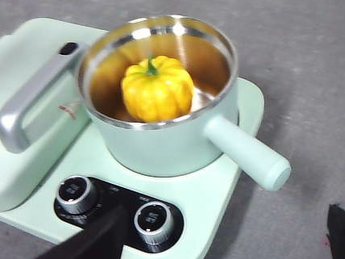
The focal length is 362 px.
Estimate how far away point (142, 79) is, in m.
0.39
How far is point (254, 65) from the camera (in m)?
0.56
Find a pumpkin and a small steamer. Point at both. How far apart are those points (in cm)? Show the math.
Pumpkin: pixel (156, 89), depth ≈ 38.2 cm
Small steamer: pixel (159, 148), depth ≈ 33.4 cm
Offset in the image plane ≈ 6.2 cm
Depth offset = 38.2 - 33.4 = 4.8 cm
Total distance = √(offset in the image plane² + depth offset²) = √(6.2² + 4.8²) = 7.8 cm
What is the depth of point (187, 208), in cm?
35.0
